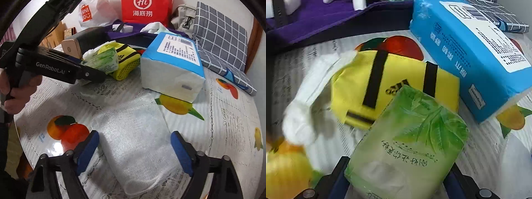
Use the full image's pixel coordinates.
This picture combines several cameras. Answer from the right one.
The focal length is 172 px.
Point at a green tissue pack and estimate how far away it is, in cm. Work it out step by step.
Location: (407, 153)
Edge pixels: (370, 128), (444, 178)
Apparent size = √((444 − 370)² + (178 − 128)²) = 89 px
Physical size ≈ 5.4 cm
Distance from the camera = focal length × physical size ÷ apparent size = 172 × 5.4 ÷ 89 = 10.4 cm
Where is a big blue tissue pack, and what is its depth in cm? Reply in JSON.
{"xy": [472, 54], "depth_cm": 13.2}
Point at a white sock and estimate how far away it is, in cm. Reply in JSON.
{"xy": [307, 103], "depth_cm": 12.3}
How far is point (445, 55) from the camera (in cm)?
16.9
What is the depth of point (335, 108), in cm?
12.6
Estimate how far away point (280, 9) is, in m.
0.171
